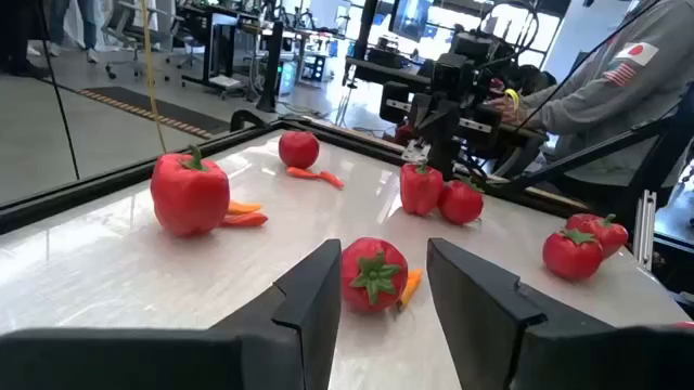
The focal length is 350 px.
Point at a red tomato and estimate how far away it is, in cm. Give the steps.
Position in the image: (374, 264)
Edge pixels: (374, 238), (374, 311)
Size in the image = 311 − 238 = 73 px
Actual size ≈ 6.3 cm
Distance from the camera = focal length × actual size / size in the image = 350 × 6.3 / 73 = 30.2 cm
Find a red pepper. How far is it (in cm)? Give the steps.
Position in the image: (189, 187)
Edge pixels: (183, 155), (198, 233)
Size in the image = √((198 − 183)² + (233 − 155)²) = 79 px
Actual size ≈ 8.0 cm
Distance from the camera = focal length × actual size / size in the image = 350 × 8.0 / 79 = 35.4 cm
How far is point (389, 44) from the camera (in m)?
1.36
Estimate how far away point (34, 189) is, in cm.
180.3
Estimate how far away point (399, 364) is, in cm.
28.4
